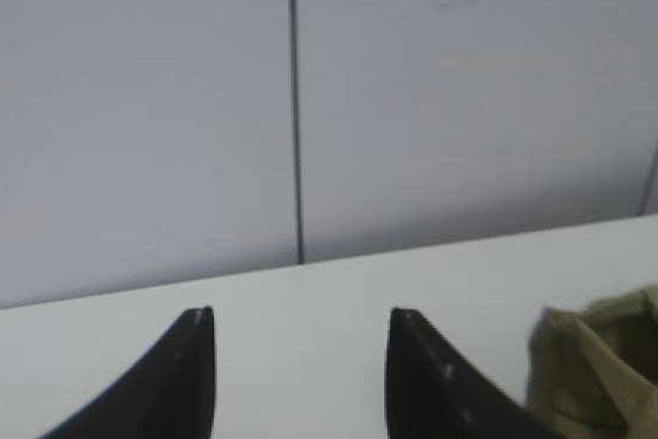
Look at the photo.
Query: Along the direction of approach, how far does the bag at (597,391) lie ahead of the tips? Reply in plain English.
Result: Around 56 mm to go.
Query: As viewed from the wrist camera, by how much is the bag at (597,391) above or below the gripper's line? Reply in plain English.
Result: Looks like 56 mm down.
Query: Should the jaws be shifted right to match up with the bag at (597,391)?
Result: Yes.
